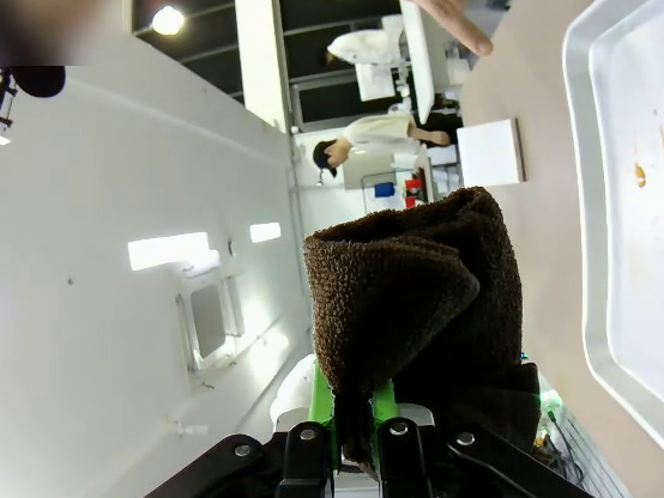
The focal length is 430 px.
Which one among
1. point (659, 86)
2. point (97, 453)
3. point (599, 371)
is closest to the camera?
point (659, 86)

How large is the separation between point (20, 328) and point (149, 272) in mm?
1155

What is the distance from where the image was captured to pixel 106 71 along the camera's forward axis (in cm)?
242.5

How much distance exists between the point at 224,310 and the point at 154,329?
3.569 ft

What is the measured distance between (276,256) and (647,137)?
5179 millimetres

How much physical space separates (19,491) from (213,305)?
2311 millimetres

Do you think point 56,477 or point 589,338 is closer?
point 589,338

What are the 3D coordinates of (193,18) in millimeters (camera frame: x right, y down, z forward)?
(-2199, -3654, 6041)

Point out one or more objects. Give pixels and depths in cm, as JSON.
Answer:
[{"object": "dark brown cloth", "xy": [421, 303], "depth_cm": 12.1}]

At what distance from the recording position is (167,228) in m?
3.009

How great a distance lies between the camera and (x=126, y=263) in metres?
2.492

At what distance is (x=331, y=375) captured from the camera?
123 millimetres

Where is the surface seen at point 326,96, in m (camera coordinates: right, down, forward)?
(-0.090, -2.463, 6.778)

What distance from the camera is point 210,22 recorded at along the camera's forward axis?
6094 mm

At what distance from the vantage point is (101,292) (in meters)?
2.217

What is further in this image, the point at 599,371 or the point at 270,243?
the point at 270,243

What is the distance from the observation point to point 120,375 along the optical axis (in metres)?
2.233

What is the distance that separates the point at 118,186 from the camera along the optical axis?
250.2 cm
